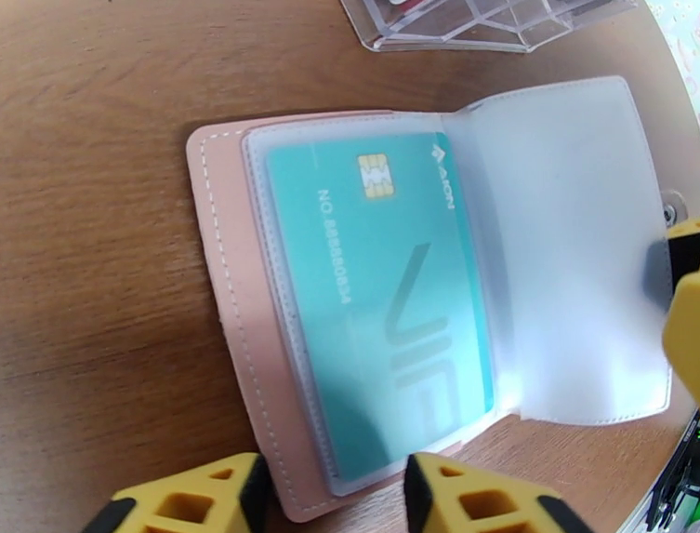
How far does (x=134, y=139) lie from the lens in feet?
0.27

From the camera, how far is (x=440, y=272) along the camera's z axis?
0.11 m

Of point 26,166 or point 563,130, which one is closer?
point 26,166

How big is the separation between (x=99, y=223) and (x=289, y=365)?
0.06 meters

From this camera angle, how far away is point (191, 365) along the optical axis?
8.5cm

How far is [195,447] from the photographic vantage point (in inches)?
3.27

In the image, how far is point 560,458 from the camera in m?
0.14

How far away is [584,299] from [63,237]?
133mm

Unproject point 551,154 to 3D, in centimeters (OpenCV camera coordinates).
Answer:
(5.7, -3.1, 9.6)

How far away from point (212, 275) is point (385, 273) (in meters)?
0.04

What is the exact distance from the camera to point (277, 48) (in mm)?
97

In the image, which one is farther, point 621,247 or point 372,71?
point 372,71

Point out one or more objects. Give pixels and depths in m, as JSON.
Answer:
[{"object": "brown table", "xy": [89, 210], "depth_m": 0.076}]

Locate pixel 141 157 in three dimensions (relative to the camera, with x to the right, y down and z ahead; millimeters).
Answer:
(-50, -26, 82)

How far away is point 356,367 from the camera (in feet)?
0.32

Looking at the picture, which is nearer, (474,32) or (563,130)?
(563,130)

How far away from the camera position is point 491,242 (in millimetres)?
113

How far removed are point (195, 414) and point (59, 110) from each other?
86 millimetres
